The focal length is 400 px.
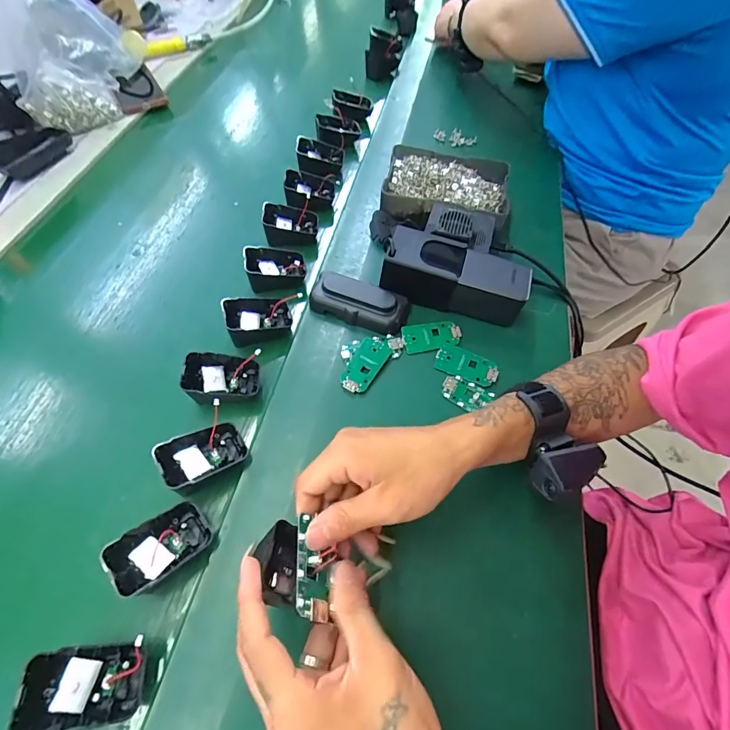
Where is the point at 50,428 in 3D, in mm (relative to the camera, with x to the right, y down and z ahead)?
(-302, 61, 388)

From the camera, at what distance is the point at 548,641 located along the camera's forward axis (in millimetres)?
300

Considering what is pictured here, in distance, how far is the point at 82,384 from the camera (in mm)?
413

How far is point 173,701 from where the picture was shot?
0.27m

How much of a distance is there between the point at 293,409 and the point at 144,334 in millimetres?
197

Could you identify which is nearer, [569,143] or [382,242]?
[382,242]

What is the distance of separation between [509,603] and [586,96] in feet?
2.22

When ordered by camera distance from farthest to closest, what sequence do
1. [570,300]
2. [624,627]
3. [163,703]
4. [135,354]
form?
[570,300]
[135,354]
[624,627]
[163,703]

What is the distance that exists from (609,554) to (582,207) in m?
0.53

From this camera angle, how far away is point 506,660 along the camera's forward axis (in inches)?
11.69

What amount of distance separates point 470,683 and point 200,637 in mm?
195

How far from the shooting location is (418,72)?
75.7 cm

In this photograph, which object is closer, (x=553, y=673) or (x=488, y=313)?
(x=553, y=673)

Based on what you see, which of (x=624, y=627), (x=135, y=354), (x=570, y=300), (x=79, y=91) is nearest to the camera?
(x=624, y=627)

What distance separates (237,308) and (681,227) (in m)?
0.70

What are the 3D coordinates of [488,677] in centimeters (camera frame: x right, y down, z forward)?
(8.9, 22.4, 29.1)

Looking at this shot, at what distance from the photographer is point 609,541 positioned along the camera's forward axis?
41.1 centimetres

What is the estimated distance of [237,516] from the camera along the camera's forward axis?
0.34 metres

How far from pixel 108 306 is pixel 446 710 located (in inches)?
19.94

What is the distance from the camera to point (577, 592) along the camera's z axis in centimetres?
31.2

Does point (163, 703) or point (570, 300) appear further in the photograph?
point (570, 300)

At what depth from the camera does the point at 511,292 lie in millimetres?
415

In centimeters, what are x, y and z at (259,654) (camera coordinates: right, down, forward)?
(-5.4, 14.8, 20.9)
